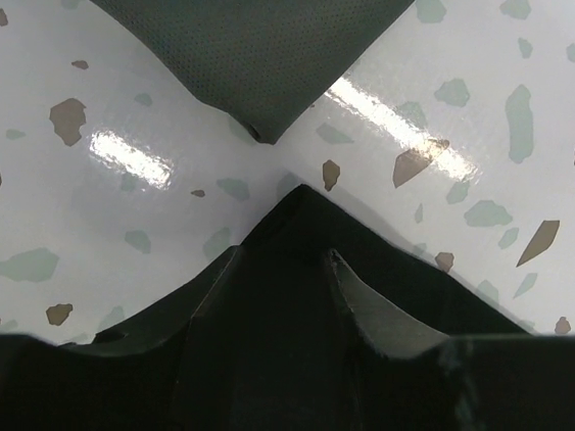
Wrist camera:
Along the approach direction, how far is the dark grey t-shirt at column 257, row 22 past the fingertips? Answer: Roughly 0.032 meters.
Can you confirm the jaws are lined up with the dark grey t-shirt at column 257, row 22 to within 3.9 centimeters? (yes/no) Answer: No.
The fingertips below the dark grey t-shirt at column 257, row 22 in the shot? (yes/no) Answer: Yes.
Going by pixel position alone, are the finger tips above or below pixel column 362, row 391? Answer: Above.
